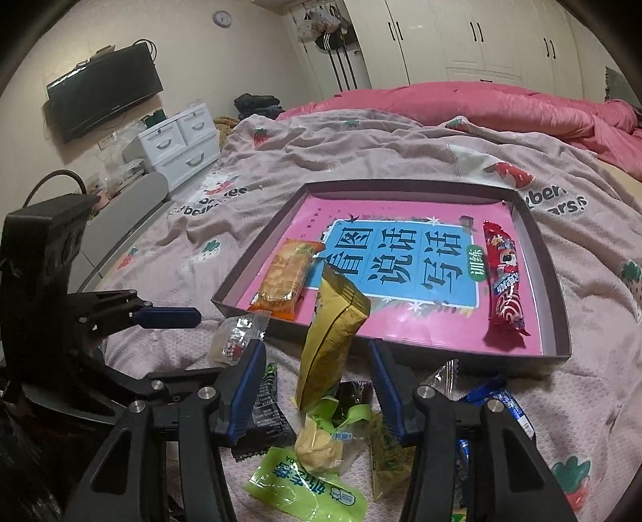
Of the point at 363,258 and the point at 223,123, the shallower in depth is the point at 363,258.
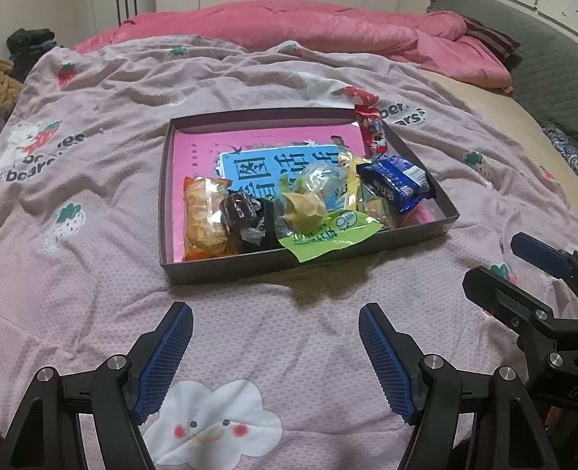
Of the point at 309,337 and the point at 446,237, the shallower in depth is the point at 309,337.
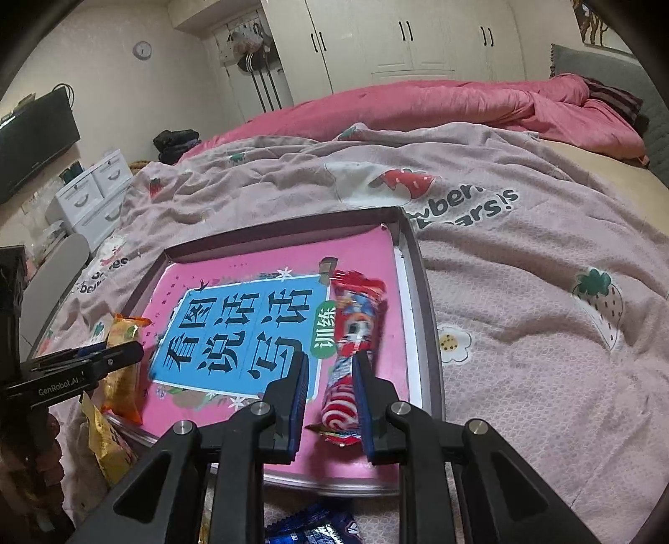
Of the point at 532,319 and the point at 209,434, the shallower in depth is the point at 209,434.
